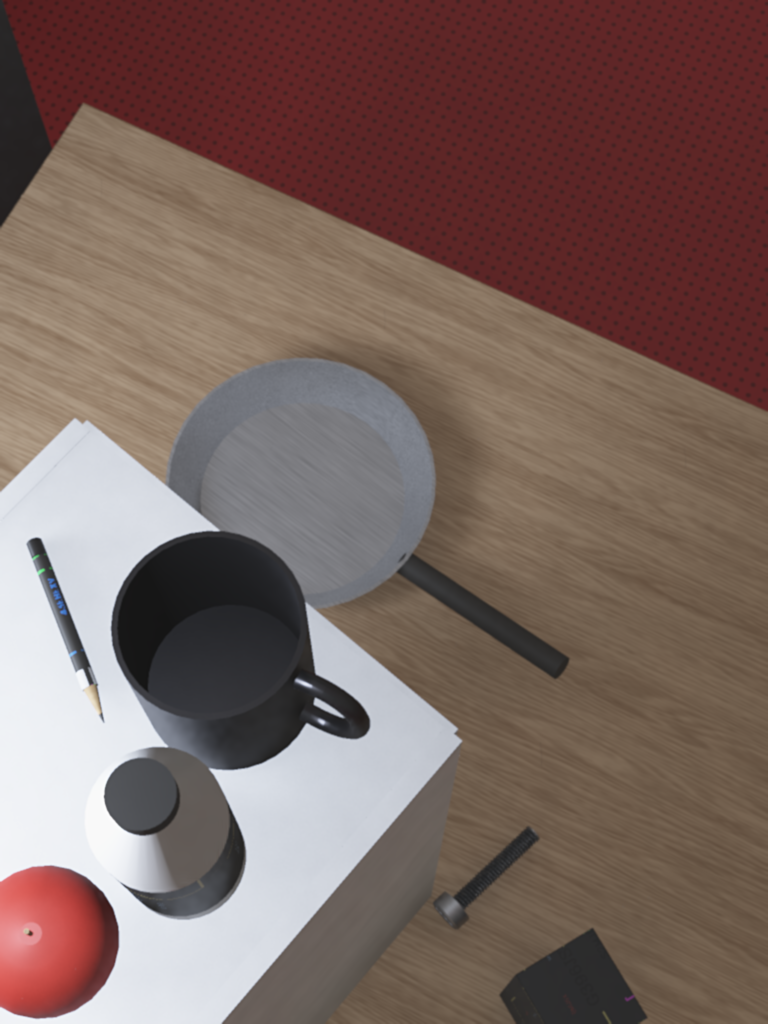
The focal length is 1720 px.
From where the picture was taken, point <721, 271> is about 2.39 meters away.
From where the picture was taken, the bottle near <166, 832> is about 0.72 meters away.
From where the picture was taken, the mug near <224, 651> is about 0.89 meters away.
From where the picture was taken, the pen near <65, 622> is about 0.89 meters away.
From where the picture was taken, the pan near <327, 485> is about 1.57 meters away.
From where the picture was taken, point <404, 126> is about 2.47 meters away.
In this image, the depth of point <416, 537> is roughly 1.51 meters.
